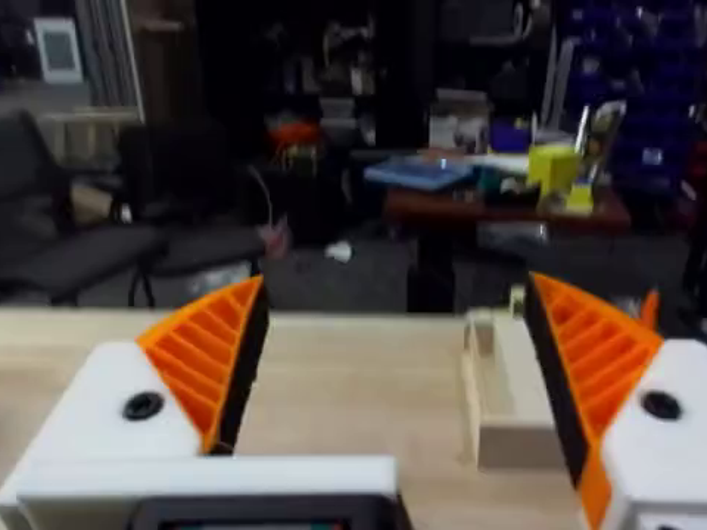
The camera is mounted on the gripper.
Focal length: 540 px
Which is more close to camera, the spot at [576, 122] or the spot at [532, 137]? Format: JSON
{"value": "spot at [532, 137]"}
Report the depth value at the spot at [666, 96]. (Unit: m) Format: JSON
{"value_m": 3.46}
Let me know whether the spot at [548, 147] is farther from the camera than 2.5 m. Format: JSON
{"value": false}
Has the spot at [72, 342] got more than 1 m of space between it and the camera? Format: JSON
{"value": false}
